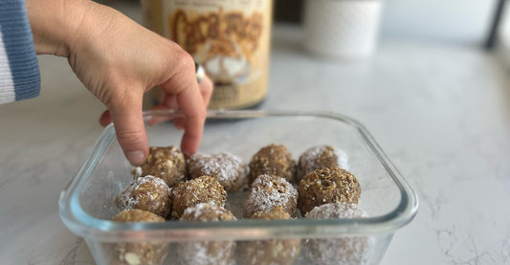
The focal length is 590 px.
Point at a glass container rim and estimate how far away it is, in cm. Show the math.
Position in the image: (242, 225)
Opposite edges: (58, 202), (414, 196)
Apparent size = √((414 - 58)² + (202 - 196)²) = 356 px
Actual size ≈ 18.1 cm
Distance from the camera = focal length × actual size / apparent size = 590 × 18.1 / 356 = 30.0 cm
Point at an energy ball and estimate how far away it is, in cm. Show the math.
Position in the image: (327, 188)
Opposite edges: (299, 193), (359, 183)
Apparent size = √((359 - 299)² + (193 - 183)²) = 61 px
Actual size ≈ 3.8 cm
Distance from the camera = focal length × actual size / apparent size = 590 × 3.8 / 61 = 36.8 cm
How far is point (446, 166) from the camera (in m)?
0.468
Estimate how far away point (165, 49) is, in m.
0.360
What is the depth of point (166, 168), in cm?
38.9
